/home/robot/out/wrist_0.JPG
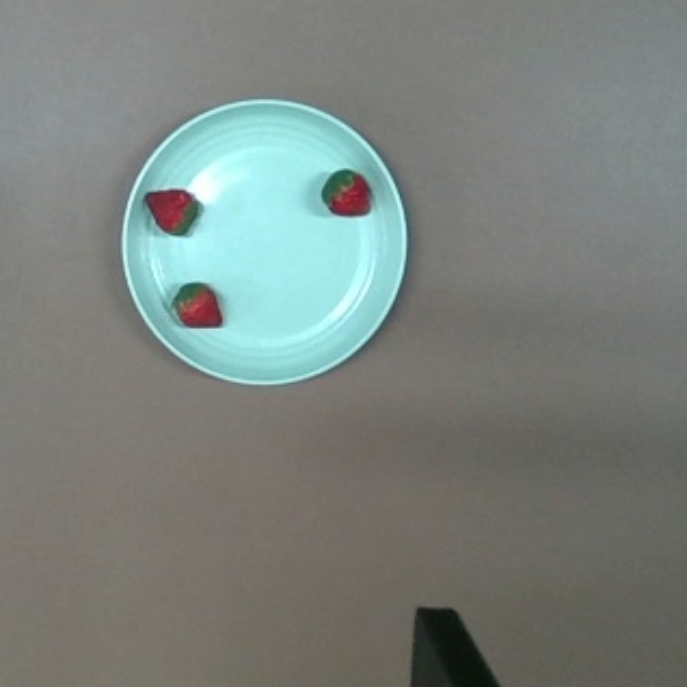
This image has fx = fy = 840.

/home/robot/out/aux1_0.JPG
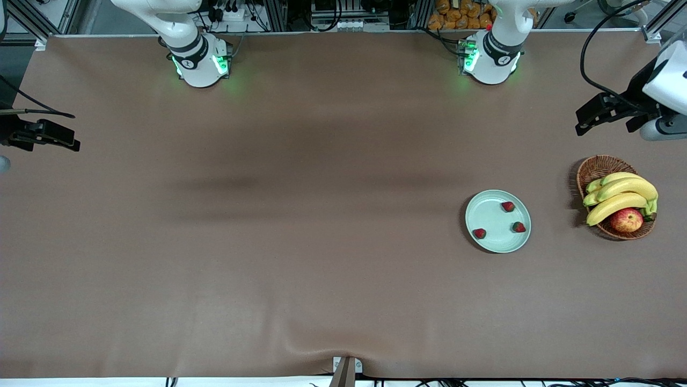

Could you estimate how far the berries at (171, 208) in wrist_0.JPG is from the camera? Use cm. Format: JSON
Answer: {"estimate_cm": 58.0}
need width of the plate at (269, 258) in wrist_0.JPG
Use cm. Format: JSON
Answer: {"estimate_cm": 20.0}
